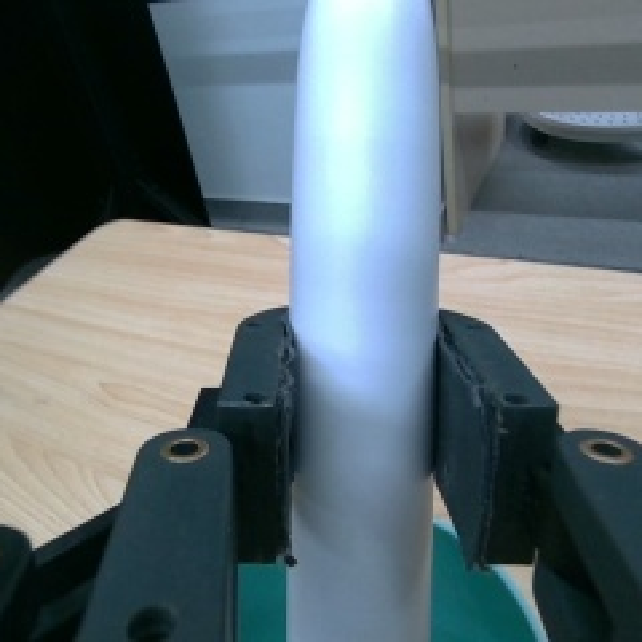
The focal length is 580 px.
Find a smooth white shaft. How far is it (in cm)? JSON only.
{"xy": [367, 113], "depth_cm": 8.5}
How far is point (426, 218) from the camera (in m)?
0.089
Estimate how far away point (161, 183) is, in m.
1.482
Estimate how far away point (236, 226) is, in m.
1.627
